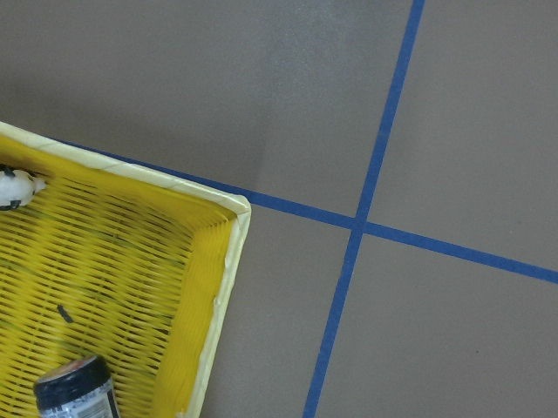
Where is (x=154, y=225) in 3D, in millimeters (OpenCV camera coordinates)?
(-97, 14, 313)

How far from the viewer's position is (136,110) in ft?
1.066

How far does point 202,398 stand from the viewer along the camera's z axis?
0.255 m

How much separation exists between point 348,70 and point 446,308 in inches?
8.51

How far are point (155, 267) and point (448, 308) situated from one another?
243mm

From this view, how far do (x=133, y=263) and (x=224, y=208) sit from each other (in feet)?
0.351

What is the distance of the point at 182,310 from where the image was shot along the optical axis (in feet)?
0.981

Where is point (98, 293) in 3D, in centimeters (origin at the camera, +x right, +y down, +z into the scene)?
(-14.0, 6.7, 31.3)

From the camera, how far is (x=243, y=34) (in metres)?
0.331

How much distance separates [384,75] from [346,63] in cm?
3.4

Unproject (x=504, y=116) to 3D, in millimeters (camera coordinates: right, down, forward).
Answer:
(192, -78, 343)

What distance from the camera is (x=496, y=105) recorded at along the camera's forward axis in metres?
0.342

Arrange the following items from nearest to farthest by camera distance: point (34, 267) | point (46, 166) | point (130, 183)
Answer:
point (130, 183) → point (46, 166) → point (34, 267)

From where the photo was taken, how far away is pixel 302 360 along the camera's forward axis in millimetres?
330

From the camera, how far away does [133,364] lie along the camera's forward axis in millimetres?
312

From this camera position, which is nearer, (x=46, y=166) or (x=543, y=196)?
(x=46, y=166)

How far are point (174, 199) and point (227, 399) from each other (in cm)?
17.3

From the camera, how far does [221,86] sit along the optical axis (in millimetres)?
329

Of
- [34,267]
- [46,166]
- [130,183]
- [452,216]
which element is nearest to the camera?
[130,183]

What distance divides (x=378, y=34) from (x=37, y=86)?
28.1 centimetres

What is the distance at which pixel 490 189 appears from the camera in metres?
0.342

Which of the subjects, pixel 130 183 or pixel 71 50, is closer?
pixel 130 183
